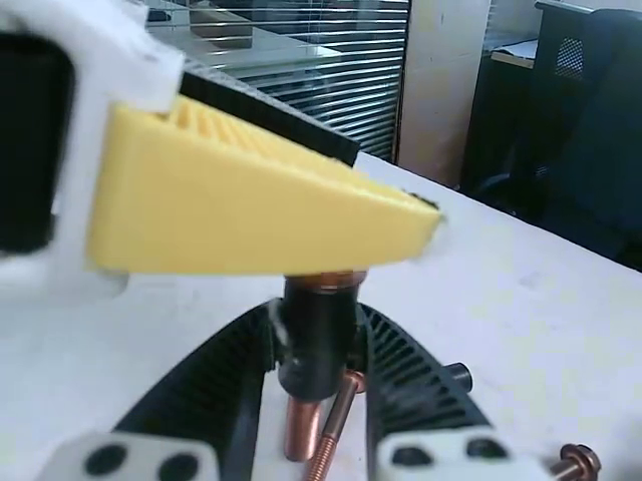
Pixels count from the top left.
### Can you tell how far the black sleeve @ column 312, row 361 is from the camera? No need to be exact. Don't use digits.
five inches

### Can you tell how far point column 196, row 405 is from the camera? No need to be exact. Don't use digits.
three inches

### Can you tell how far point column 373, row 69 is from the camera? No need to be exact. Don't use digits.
forty-six inches

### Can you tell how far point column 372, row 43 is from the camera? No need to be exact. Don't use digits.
forty-five inches

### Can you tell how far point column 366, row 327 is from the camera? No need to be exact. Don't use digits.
five inches

